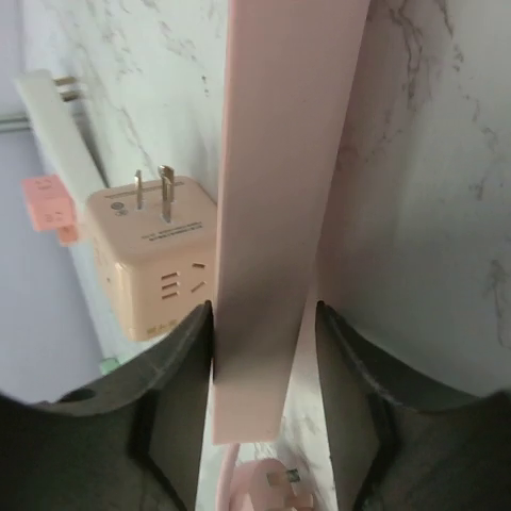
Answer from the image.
Query: Would a gripper starting at the right edge of the image have less or more risk of hitting the charger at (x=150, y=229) than one at the left edge?
Result: Less.
Query: To line the charger up horizontally with the pink bar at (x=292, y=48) in the image, which way should it not slide, left or right?
Result: Left.
Query: If the picture were flipped upside down, would the pink bar be above the charger?
Result: No.
Query: Stretching a string straight from the camera to each, which of the charger or the pink bar needs less string?
Result: The pink bar.
Query: Sorting objects by depth in ascending order, with depth measured from the camera, which comes first, the charger or the pink bar?
Result: The pink bar.
